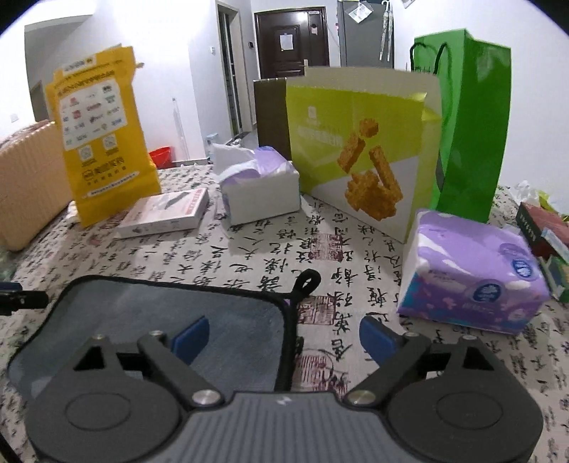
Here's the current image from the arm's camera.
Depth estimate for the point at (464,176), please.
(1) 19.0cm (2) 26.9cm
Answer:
2
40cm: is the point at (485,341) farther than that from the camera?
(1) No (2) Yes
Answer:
1
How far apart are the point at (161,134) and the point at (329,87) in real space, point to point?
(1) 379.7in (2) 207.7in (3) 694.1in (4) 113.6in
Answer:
4
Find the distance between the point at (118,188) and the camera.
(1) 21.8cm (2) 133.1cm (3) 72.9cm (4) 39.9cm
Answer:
4
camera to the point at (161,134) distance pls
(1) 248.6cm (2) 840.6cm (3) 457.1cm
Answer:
1
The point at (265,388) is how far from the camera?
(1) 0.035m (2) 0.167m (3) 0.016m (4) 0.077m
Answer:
2
